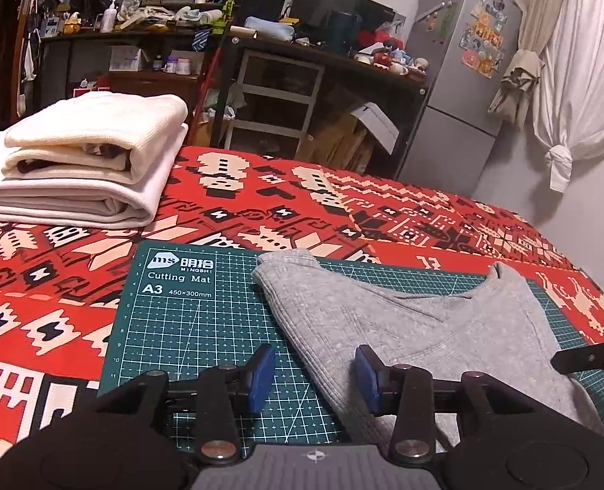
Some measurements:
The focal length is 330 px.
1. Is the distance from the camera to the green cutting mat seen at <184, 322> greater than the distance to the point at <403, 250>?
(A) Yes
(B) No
B
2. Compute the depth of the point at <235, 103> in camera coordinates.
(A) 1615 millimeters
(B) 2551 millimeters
A
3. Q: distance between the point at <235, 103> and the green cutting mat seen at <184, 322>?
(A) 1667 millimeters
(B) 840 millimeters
A
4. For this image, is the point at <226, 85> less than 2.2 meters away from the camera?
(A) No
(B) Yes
B
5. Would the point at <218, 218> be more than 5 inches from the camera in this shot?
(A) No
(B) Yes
B
